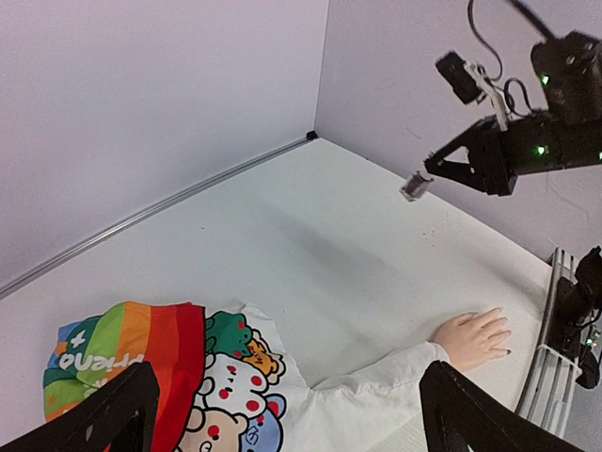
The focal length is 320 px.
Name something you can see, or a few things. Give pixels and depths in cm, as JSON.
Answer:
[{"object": "small bottle", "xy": [416, 185], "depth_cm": 35.8}]

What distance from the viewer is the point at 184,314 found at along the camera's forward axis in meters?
0.383

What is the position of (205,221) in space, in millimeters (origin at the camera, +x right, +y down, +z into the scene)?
(-165, 3, 593)

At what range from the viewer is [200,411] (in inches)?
9.93

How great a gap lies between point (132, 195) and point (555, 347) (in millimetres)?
839

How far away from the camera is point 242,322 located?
1.207 feet

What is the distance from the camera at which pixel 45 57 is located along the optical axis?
0.336m

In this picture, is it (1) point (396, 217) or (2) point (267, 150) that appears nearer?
(1) point (396, 217)

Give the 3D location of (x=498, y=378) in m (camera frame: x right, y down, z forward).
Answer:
(0.305, 0.235, 0.370)

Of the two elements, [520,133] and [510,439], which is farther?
[520,133]

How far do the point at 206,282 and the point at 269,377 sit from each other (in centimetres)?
21.3

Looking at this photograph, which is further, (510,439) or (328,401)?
(328,401)

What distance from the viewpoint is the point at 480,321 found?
41.6 cm

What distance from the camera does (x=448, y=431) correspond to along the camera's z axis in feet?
0.248

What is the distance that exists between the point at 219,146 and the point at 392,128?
1.404 ft

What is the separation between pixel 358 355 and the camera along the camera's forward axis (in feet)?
1.333

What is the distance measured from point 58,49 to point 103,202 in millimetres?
300

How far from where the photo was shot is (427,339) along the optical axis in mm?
427
